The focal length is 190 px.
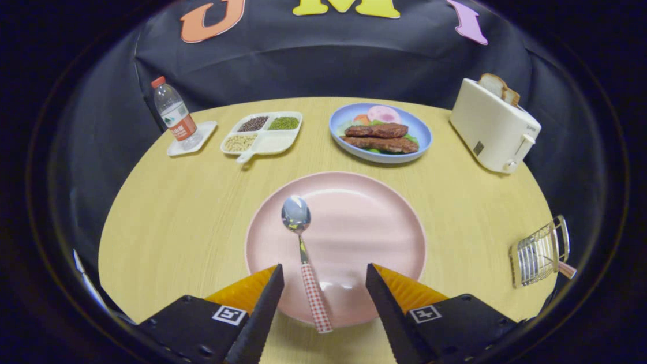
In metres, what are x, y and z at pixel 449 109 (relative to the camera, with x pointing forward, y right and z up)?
(0.602, 0.534, 0.368)

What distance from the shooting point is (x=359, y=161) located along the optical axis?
1.020 ft

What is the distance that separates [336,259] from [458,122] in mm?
460

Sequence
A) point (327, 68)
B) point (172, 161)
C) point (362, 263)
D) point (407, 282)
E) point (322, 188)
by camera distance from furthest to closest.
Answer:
point (327, 68)
point (172, 161)
point (322, 188)
point (362, 263)
point (407, 282)

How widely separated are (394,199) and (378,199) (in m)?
0.022

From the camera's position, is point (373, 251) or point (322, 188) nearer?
point (373, 251)

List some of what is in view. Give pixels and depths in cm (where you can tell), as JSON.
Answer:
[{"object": "water bottle", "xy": [174, 113]}, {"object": "small white coaster", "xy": [200, 135], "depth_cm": 37.5}, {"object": "white toaster", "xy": [492, 128]}, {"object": "white divided tray", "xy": [278, 144], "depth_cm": 33.5}, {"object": "wire cutlery holder", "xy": [539, 254]}, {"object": "pink plate", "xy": [370, 219], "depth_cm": 22.3}]

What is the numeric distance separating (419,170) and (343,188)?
14.9cm

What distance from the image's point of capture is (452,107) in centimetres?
59.0

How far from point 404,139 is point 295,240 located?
0.260 metres

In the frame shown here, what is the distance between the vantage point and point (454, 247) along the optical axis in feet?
0.617

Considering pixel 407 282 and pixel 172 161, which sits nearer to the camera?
pixel 407 282

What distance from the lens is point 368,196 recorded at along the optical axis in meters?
0.247

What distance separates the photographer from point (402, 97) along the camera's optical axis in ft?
1.966

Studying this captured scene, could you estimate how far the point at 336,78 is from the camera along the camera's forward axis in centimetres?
56.2

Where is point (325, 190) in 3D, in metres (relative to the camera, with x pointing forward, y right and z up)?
(0.257, 0.002, -0.013)

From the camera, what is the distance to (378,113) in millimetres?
394

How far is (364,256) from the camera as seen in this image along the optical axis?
0.621ft
